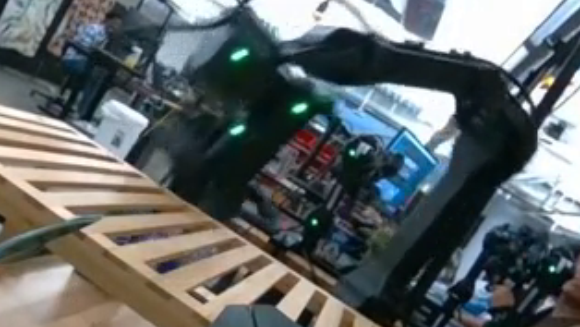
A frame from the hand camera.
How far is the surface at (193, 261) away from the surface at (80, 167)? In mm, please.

122 mm

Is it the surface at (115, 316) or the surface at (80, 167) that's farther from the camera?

the surface at (115, 316)

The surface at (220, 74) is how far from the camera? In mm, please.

574 mm

